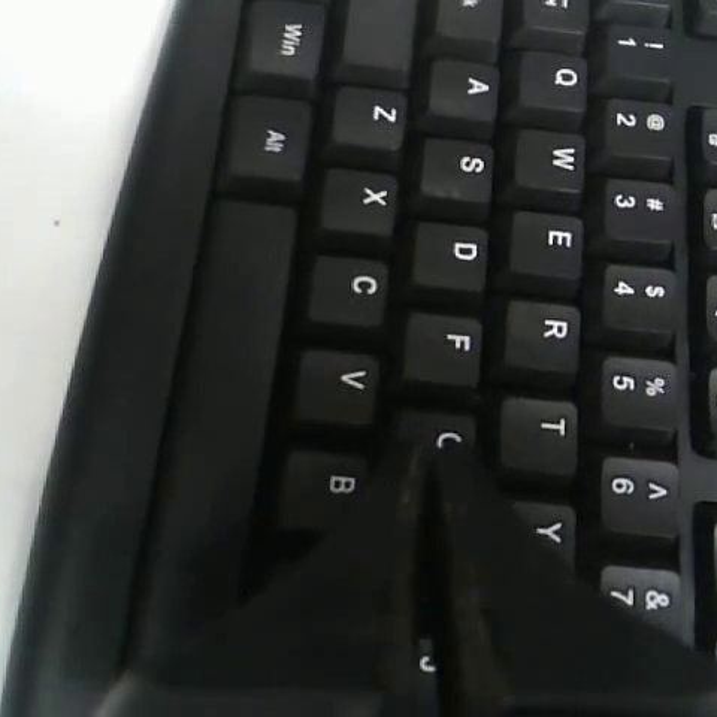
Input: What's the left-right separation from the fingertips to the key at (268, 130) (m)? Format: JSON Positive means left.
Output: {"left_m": 0.031}
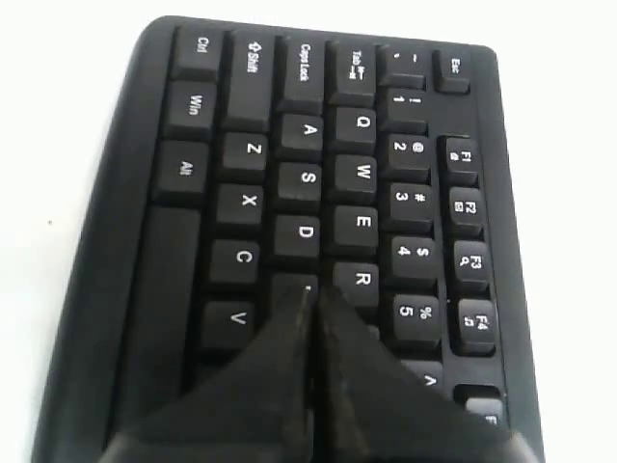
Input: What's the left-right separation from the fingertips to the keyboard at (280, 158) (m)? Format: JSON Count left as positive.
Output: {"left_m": 0.010}
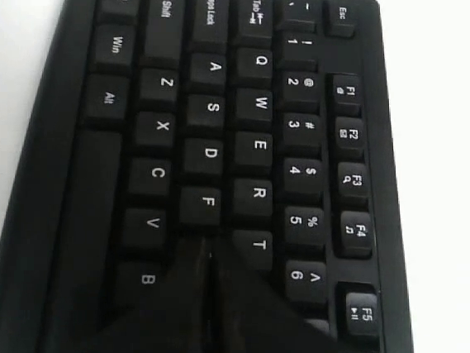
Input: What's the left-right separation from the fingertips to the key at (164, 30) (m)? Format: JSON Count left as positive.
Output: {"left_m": 0.017}
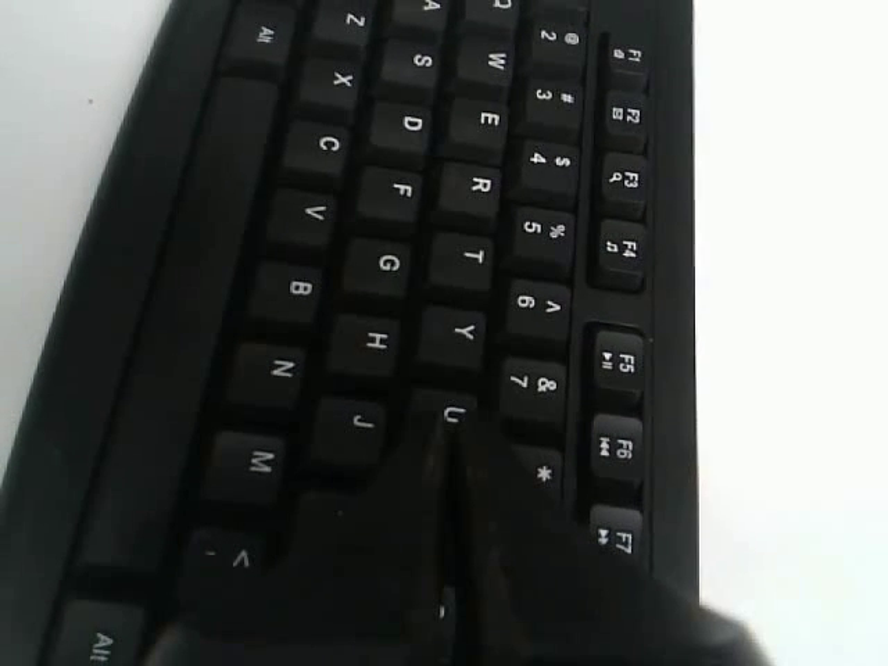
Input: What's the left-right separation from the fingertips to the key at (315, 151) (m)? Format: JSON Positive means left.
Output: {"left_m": 0.031}
